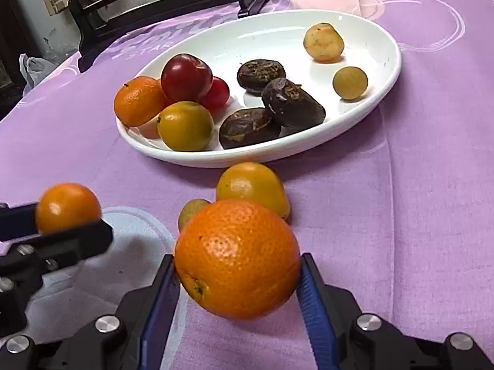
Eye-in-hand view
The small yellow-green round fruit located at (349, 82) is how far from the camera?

Approx. 21.8 centimetres.

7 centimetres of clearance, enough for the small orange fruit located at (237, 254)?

Yes.

